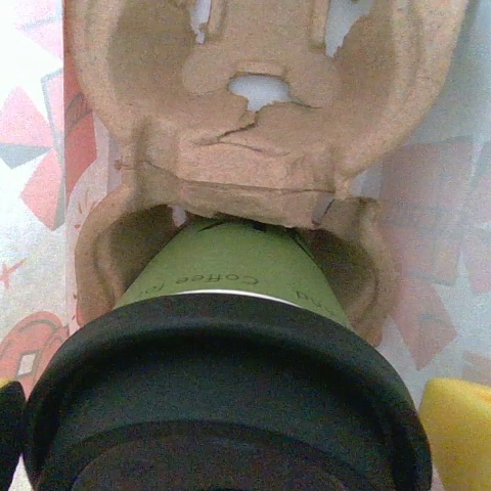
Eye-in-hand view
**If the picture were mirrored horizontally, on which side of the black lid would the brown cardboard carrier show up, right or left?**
left

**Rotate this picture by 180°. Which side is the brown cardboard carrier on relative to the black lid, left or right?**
left

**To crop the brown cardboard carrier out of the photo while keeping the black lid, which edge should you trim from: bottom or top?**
top

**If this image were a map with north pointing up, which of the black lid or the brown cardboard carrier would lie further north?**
the brown cardboard carrier

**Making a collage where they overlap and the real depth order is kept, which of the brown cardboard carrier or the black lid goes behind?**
the brown cardboard carrier

